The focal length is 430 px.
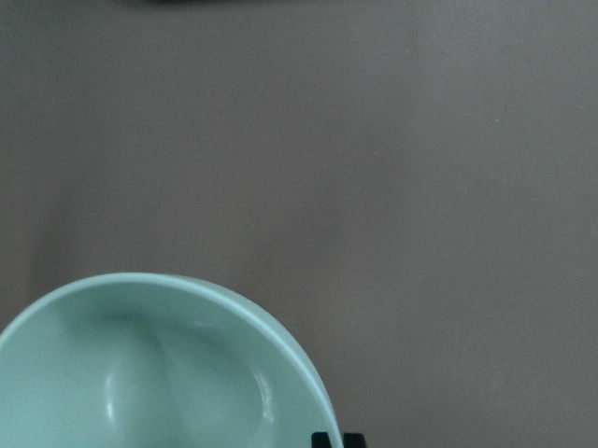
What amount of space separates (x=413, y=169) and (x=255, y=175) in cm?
8.6

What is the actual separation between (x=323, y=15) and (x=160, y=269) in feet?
0.547

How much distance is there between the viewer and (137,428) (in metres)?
0.193

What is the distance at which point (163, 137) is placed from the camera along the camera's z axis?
243mm

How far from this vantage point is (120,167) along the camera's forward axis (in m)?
0.245

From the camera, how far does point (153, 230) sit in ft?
0.798

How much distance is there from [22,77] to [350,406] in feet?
0.865

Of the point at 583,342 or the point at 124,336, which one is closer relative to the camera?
the point at 124,336

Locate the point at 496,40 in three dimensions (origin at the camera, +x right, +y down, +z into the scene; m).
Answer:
(0.104, -0.097, 0.228)

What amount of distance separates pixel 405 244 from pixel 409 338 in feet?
0.167

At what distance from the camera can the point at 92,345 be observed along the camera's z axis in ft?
0.604

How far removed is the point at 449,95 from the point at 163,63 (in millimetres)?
158

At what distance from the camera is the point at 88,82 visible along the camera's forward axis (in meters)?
0.246

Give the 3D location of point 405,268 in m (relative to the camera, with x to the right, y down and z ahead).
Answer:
(0.057, 0.025, 0.233)

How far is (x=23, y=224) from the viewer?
0.250 m

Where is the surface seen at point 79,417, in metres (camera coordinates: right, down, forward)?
(-0.094, 0.083, 0.183)

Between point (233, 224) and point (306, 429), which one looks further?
point (233, 224)

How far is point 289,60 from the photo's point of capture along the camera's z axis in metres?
0.237

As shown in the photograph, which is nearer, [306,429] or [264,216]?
[306,429]

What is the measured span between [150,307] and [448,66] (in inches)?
7.54

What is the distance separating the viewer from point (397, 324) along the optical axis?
23.3cm
